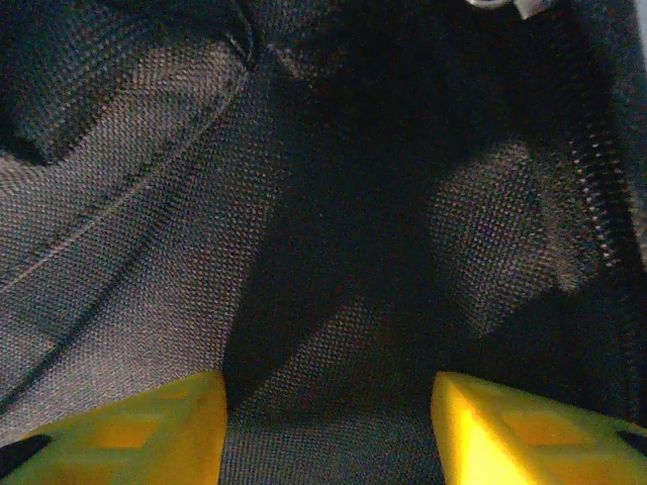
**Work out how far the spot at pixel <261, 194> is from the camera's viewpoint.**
Approximately 3.5 in.

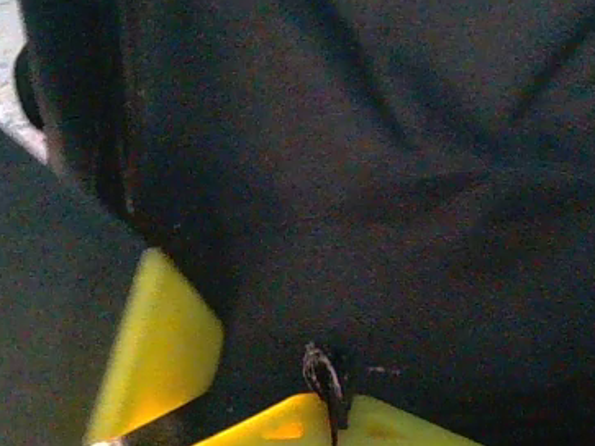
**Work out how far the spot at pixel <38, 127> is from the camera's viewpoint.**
Approximately 9.8 in.

